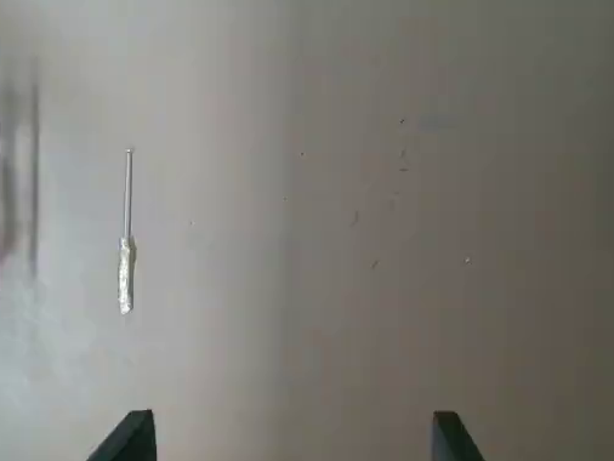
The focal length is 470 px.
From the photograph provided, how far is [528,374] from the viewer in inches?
22.19

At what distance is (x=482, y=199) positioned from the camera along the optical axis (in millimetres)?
554

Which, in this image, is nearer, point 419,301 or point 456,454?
point 456,454

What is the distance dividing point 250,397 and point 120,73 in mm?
414

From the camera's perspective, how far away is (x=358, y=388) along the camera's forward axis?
1.866ft

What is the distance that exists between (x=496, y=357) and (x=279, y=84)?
0.42m

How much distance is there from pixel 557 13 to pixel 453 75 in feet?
0.46

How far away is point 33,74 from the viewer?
1.829 feet

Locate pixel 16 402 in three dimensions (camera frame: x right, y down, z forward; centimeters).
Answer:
(-35.9, 21.3, 57.9)

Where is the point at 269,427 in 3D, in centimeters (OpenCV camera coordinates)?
(-4.6, 24.5, 57.3)

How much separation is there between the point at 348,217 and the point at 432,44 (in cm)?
22.2

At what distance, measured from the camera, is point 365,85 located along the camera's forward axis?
0.55 meters

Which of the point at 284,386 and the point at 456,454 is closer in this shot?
the point at 456,454

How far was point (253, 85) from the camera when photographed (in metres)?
0.55

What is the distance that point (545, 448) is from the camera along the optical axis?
568 mm

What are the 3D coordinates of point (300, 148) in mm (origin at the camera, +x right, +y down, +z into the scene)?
(-7, -95, 556)

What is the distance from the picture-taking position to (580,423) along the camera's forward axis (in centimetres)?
56.5

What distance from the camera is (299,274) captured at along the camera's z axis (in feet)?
1.85

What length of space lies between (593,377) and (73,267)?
25.70 inches

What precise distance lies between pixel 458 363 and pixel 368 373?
0.365 feet

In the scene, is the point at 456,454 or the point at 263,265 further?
the point at 263,265
